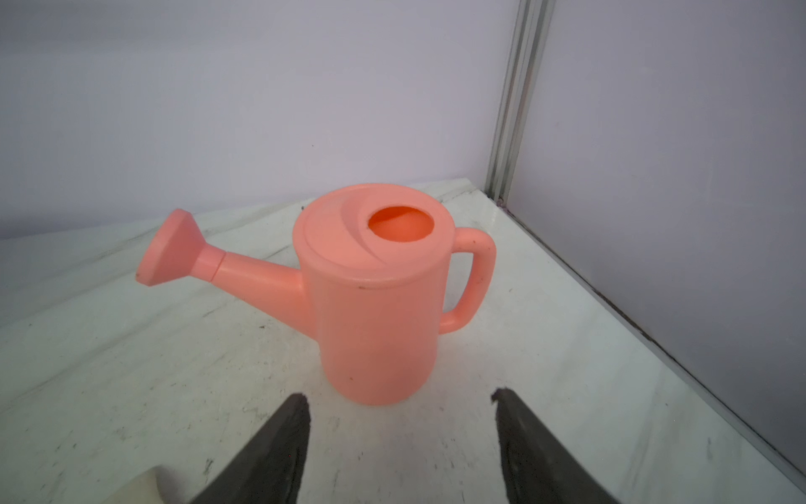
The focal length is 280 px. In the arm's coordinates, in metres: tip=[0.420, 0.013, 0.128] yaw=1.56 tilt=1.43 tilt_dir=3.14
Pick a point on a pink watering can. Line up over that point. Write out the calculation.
Pink watering can: pixel (375, 305)
Spot straight below the gripper: below the picture
Error right in the picture ≈ -0.011 m
Error up in the picture ≈ 0.049 m
Picture right, in the arm's axes = (cos(yaw), sin(yaw)) = (cos(1.56), sin(1.56)) = (0.011, 1.000)
Picture up, in the arm's axes = (-sin(yaw), cos(yaw)) = (-1.000, 0.011)
Move = error right · picture right + error up · picture up = -0.011 · (0.011, 1.000) + 0.049 · (-1.000, 0.011) = (-0.049, -0.010) m
Goal = tip + move = (0.420, 0.013) + (-0.049, -0.010) = (0.371, 0.003) m
Distance to move = √((-0.049)² + (-0.010)²) = 0.050 m
Lined up to begin with (within 0.02 m)? 0.050 ≥ 0.02, so no
